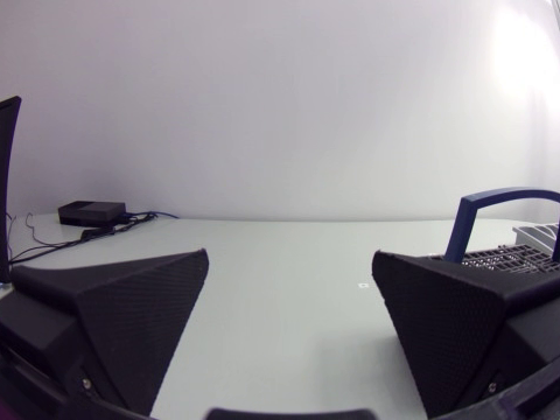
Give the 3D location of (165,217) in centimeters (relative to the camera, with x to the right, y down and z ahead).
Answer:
(-38.0, 3.0, 81.8)

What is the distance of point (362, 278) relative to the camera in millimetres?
471

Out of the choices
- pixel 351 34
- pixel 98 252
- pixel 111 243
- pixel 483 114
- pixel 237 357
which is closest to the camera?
pixel 237 357

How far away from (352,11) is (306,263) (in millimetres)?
753

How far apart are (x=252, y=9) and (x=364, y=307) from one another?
0.836 meters

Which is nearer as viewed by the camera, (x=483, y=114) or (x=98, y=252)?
(x=98, y=252)

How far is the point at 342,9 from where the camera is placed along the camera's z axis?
2.072ft

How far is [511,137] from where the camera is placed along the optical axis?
71.9 cm

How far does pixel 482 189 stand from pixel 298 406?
38.23 inches

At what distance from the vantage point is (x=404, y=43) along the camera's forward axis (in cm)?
65.4

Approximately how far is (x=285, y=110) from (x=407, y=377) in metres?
0.706

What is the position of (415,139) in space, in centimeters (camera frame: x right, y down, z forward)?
(43.3, -22.0, 74.2)

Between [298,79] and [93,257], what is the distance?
0.722 m

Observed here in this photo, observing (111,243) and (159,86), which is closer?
(111,243)

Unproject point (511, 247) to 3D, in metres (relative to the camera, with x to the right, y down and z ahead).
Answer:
(0.335, 0.064, 0.273)

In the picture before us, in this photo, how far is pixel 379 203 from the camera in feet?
2.632

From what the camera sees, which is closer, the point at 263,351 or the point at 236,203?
the point at 263,351

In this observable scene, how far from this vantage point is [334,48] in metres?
0.672

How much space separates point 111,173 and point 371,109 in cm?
89.5

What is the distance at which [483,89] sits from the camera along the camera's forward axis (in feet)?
2.220

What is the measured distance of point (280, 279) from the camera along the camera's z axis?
476 millimetres

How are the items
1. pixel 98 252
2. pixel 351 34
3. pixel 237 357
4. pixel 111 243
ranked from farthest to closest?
1. pixel 351 34
2. pixel 111 243
3. pixel 98 252
4. pixel 237 357

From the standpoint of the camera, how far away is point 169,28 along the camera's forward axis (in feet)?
2.147
